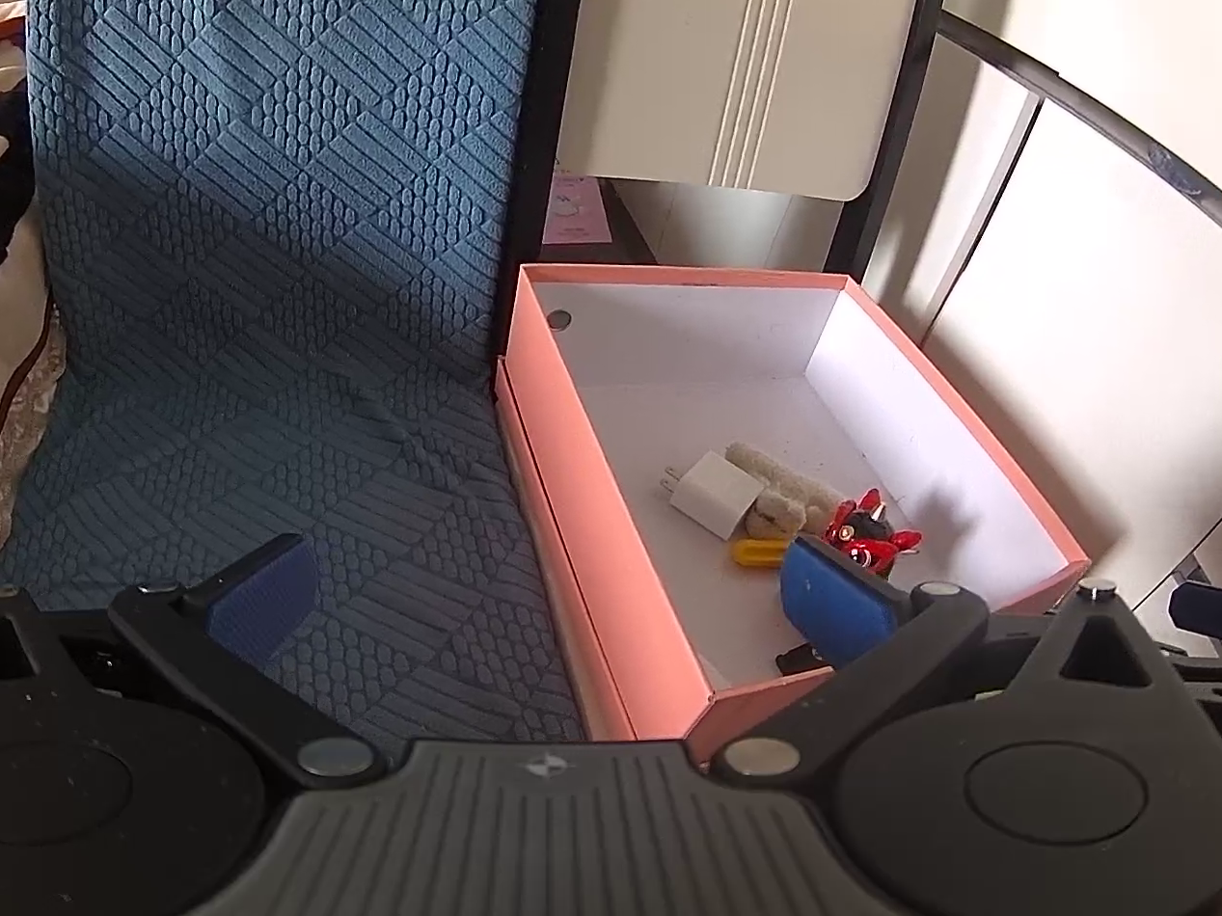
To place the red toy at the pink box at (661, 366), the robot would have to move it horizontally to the left in the image.
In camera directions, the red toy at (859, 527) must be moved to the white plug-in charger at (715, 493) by 2.9 inches to the left, 0.4 inches up and 3.2 inches forward.
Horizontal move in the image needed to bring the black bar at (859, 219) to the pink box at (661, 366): left.
